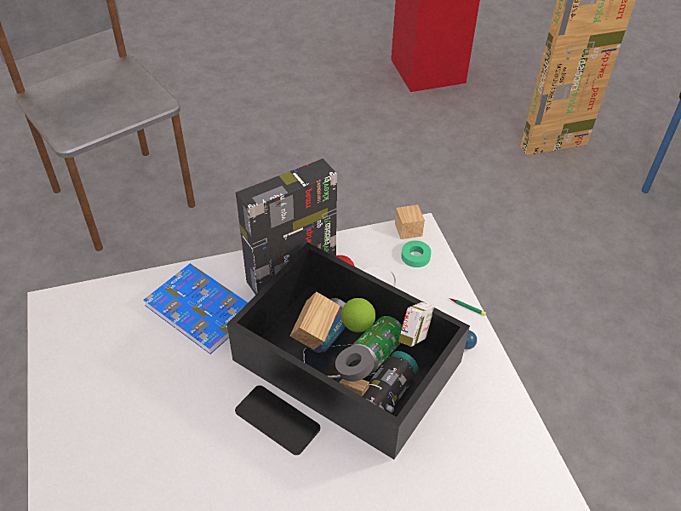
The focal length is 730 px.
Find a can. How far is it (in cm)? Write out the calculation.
Location: (380, 340)
Opposite edges: (366, 330), (390, 353)
Size in the image = √((390 - 366)² + (353 - 330)²) = 33 px
Actual size ≈ 6.4 cm
Depth = focal length × actual size / size in the image = 730 × 6.4 / 33 = 141.6 cm
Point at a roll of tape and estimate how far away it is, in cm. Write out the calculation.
Location: (352, 356)
Opposite edges: (338, 371), (371, 355)
Size in the image = √((371 - 338)² + (371 - 355)²) = 37 px
Actual size ≈ 6.7 cm
Depth = focal length × actual size / size in the image = 730 × 6.7 / 37 = 132.2 cm
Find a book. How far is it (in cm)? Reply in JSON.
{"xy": [196, 307], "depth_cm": 153.5}
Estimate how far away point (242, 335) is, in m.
1.374
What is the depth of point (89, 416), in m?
1.379
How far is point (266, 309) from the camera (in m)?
1.471
